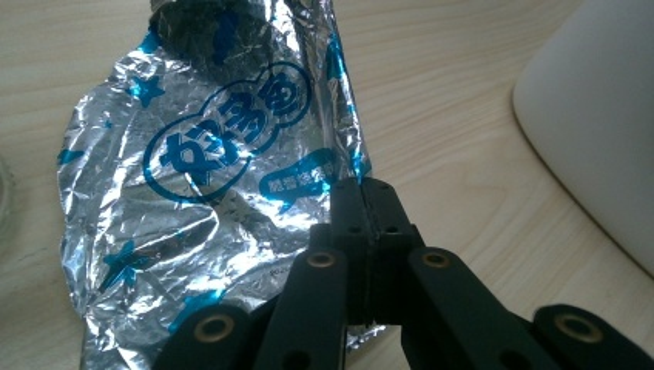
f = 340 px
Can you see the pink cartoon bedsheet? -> no
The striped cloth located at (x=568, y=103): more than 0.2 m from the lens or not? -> no striped cloth in view
